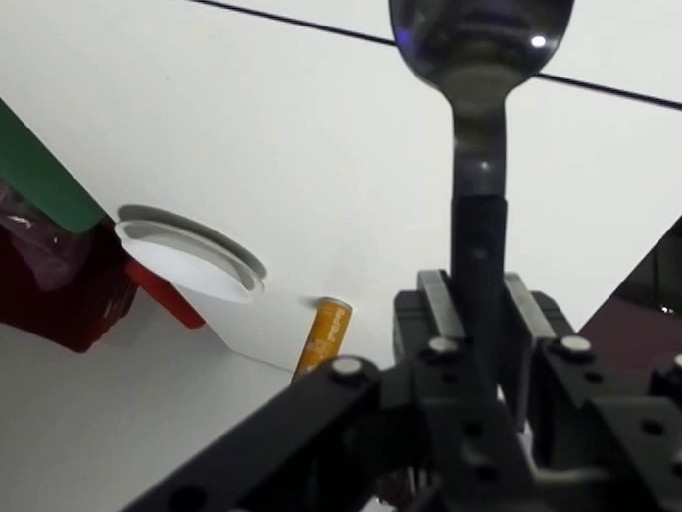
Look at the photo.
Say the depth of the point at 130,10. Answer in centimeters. Approximately 54.4 cm
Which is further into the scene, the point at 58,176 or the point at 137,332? The point at 137,332
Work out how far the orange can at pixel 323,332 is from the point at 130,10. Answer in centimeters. Approximately 70.0 cm
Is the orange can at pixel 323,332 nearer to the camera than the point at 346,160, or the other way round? The point at 346,160
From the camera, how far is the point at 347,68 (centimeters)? Approximately 51.9 cm
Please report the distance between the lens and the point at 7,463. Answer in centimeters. Approximately 186.6 cm
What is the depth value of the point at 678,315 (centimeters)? Approximately 158.5 cm
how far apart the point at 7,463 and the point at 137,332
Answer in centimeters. Approximately 48.4 cm
